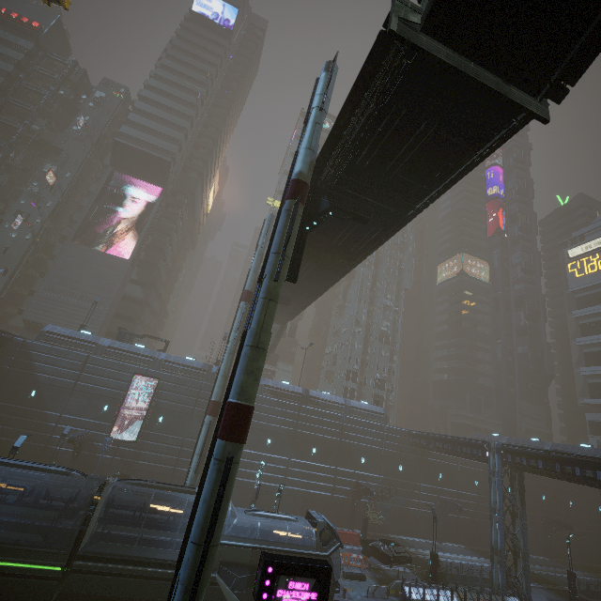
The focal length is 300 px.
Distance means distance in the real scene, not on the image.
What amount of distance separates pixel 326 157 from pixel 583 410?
91073mm

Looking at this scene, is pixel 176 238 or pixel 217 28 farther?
pixel 217 28

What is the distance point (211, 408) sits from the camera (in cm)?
2172

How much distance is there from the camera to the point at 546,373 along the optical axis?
63.4 m

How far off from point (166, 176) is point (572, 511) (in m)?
82.9

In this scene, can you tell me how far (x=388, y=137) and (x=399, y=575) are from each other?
32935mm

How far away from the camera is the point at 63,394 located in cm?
3023

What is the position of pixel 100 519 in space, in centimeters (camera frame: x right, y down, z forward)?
(-1010, 1105, 1514)

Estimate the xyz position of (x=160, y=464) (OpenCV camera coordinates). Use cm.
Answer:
(-1449, 1691, 3102)

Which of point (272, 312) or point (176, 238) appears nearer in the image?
point (272, 312)

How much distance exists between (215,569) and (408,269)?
64782mm

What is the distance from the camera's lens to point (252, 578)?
16.2 meters

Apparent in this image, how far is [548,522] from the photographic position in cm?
4191

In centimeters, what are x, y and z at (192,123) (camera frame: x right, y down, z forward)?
(-1994, -3282, 5572)

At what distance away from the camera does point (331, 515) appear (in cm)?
3459

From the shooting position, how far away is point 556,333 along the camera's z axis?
259 ft

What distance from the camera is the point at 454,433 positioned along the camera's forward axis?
201 feet

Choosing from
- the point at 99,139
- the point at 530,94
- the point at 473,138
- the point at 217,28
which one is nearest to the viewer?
the point at 530,94

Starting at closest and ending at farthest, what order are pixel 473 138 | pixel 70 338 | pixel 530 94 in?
pixel 530 94 < pixel 473 138 < pixel 70 338

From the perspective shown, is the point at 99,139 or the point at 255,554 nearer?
the point at 255,554

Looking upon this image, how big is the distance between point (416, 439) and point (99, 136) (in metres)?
69.9

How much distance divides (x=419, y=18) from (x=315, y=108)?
21.3 feet

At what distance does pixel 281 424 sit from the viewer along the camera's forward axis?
3566 centimetres
